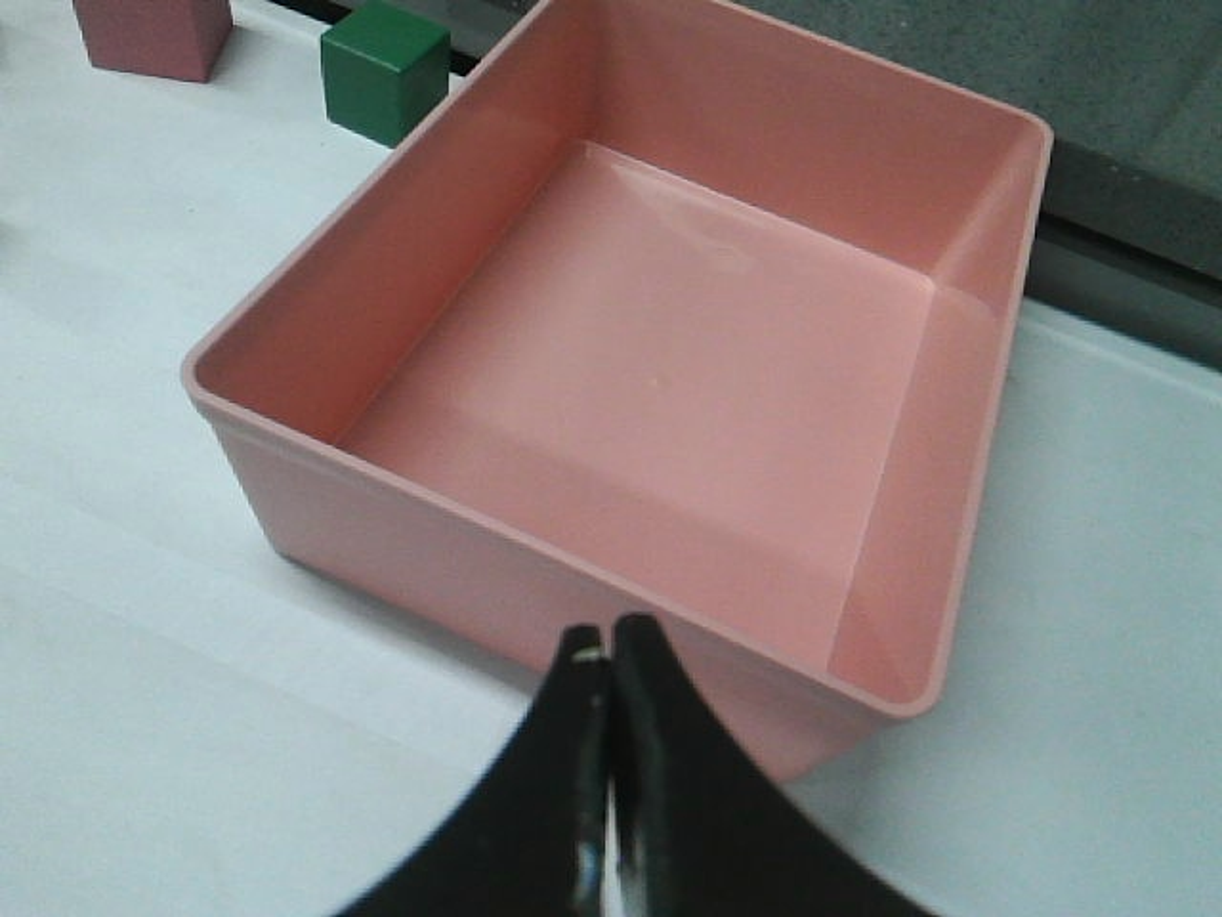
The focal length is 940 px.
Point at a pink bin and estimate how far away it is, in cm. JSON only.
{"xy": [646, 339], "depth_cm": 45.4}
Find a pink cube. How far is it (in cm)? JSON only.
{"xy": [172, 39], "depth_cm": 49.4}
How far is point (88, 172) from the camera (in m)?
0.463
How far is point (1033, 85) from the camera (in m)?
0.473
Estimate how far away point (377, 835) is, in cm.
30.7
